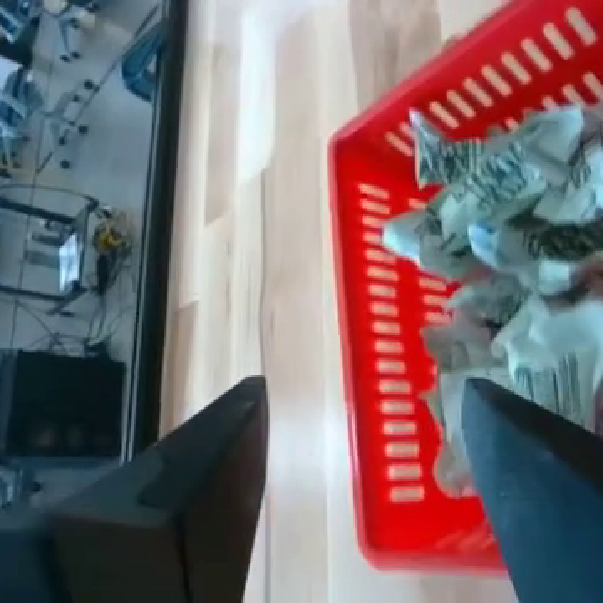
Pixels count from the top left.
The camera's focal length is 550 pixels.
offset from gripper axis to the red basket located at 553,52 - Right 62 millimeters; up 72 millimeters
fingertips to the red basket located at 553,52 along approach axis - 86 millimeters
